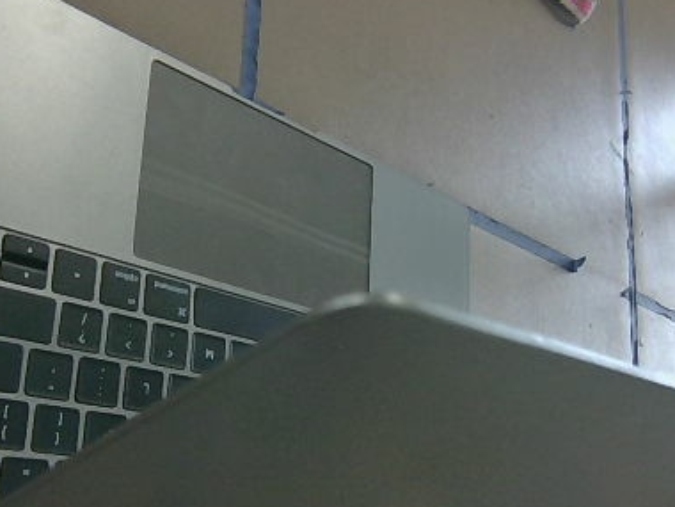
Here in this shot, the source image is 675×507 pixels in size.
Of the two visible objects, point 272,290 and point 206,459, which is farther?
point 272,290

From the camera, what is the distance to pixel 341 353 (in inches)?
4.80

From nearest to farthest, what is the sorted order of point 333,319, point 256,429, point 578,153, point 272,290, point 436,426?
point 333,319, point 256,429, point 436,426, point 272,290, point 578,153

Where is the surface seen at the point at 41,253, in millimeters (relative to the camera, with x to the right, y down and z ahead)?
(-104, 0, 291)

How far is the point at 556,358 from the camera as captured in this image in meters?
0.153

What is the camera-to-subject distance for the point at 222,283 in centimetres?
34.8

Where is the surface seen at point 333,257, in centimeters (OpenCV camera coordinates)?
(-0.2, 0.2, 40.2)

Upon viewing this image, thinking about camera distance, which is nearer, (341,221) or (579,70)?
(341,221)

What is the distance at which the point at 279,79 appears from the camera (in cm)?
41.1

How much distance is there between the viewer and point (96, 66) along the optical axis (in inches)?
12.79

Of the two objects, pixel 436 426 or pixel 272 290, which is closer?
pixel 436 426

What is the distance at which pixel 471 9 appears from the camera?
55.7 cm

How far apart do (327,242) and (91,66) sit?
0.447 feet

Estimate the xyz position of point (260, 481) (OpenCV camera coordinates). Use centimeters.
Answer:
(-1.7, 5.0, 17.7)

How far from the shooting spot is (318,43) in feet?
1.435

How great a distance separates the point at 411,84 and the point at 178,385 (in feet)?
0.819

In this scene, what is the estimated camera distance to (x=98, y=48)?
327 mm

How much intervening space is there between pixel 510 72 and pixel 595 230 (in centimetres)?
14.1

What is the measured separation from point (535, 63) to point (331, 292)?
301mm

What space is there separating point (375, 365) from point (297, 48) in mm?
319

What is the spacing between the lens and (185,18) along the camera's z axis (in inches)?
14.72

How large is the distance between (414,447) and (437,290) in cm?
28.3

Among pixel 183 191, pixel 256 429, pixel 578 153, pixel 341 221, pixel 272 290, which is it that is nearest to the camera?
pixel 256 429
